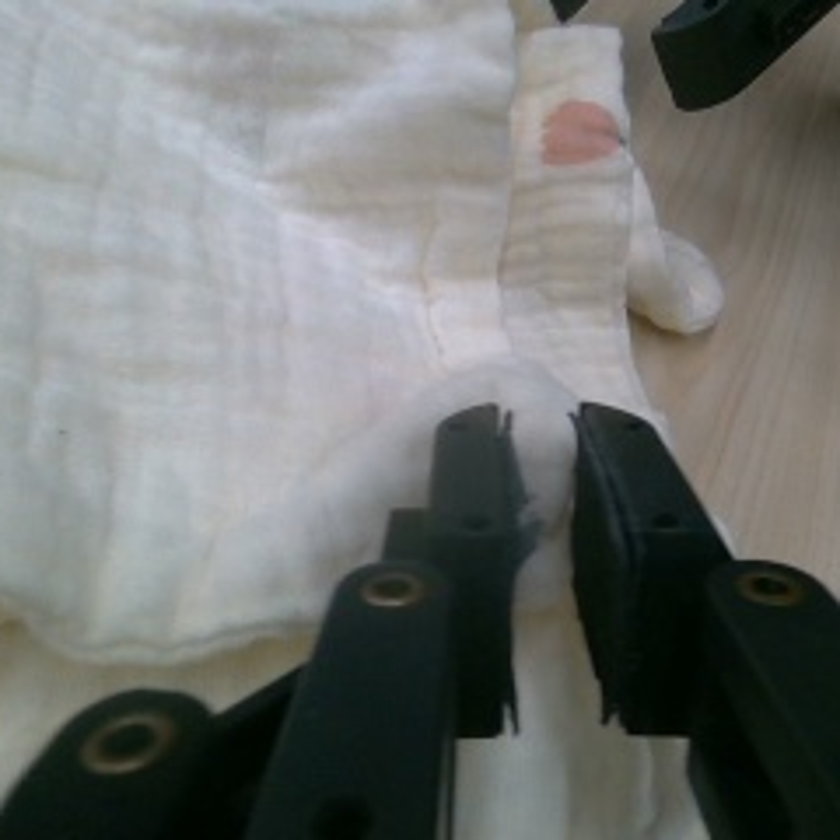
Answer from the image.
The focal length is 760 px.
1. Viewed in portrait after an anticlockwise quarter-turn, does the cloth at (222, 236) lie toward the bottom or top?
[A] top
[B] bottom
B
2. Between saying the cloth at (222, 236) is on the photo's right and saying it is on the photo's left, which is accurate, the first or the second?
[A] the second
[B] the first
A
